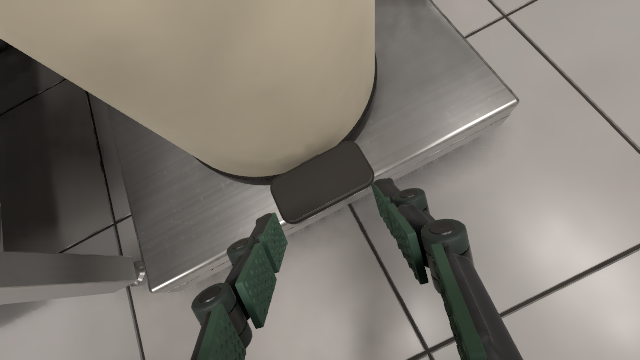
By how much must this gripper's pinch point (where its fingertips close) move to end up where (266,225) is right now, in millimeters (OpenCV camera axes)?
(-37, -1, 1)

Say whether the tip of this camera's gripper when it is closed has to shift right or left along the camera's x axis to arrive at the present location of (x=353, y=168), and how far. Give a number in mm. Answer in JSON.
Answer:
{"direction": "right", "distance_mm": 26}

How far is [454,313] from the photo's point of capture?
0.071m

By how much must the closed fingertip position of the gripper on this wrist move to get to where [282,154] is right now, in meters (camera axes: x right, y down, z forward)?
(-0.038, -0.050, 0.084)

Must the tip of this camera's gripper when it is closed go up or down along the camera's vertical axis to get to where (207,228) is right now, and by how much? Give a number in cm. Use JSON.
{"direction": "down", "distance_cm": 2.6}

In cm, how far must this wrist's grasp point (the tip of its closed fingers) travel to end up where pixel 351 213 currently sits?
21.2

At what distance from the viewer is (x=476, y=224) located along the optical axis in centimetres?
34.5

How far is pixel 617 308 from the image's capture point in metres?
0.298

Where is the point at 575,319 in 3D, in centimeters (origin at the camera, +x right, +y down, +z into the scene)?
(26.9, 14.7, 30.2)

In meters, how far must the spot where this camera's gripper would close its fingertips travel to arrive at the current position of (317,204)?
0.092

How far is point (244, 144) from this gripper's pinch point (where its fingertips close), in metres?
0.099

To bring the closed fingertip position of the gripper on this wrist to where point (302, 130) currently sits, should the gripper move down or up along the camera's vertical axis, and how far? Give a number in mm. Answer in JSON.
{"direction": "up", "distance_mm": 67}

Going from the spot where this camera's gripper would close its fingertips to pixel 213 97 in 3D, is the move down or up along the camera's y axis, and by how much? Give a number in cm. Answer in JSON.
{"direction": "up", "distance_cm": 7.5}

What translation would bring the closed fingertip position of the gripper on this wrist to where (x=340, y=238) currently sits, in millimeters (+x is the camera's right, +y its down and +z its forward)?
(21, 48, 201)

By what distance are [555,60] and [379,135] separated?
28.4 centimetres

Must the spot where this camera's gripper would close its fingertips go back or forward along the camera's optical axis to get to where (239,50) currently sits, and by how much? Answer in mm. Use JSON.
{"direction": "back", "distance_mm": 29}

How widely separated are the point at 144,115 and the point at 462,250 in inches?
7.63

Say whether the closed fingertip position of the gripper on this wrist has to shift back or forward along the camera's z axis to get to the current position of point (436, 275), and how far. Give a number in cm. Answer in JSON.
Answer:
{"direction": "back", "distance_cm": 7.1}

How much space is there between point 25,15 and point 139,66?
38mm

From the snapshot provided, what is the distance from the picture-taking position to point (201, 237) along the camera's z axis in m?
0.318
